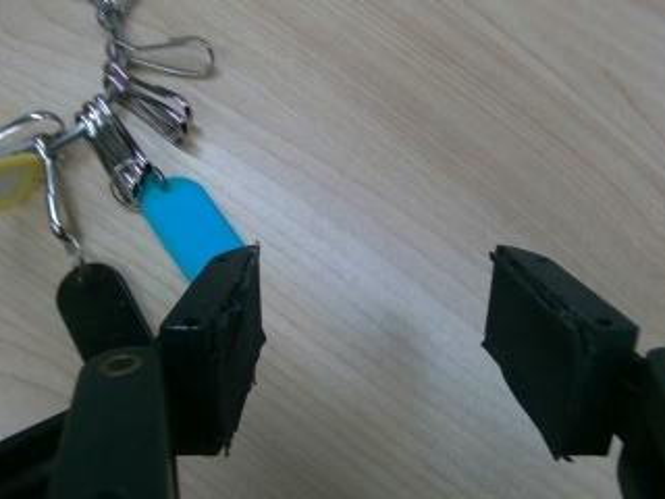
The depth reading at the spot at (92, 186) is 157 mm.
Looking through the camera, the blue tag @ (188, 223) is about 153 mm away.
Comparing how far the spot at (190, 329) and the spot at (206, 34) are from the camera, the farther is the spot at (206, 34).
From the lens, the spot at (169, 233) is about 152 mm away.
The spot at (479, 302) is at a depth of 156 mm.
